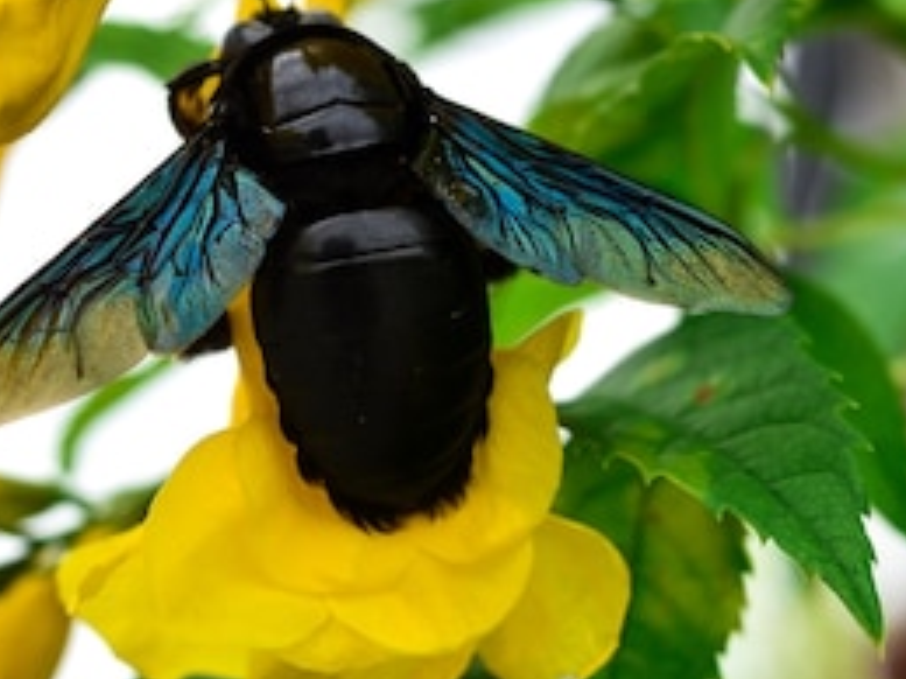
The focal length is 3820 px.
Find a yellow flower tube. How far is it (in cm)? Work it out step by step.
Location: (358, 589)
Endpoints: (71, 603), (617, 554)
Size in the image = sqrt((617 - 71)^2 + (603 - 554)^2) = 548 px
Physical size: about 3.5 cm
Distance from the camera = focal length * physical size / size in the image = 3820 * 3.5 / 548 = 24.4 cm
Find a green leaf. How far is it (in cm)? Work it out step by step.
Location: (746, 439)
Endpoints: (638, 351), (879, 603)
Size in the image = sqrt((879 - 638)^2 + (603 - 351)^2) = 349 px
Physical size: about 2.2 cm
Distance from the camera = focal length * physical size / size in the image = 3820 * 2.2 / 349 = 24.1 cm
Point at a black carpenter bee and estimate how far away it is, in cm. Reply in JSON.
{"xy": [341, 257], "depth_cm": 23.9}
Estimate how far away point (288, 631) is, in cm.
24.0
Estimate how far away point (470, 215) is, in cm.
24.2
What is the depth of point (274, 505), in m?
0.243
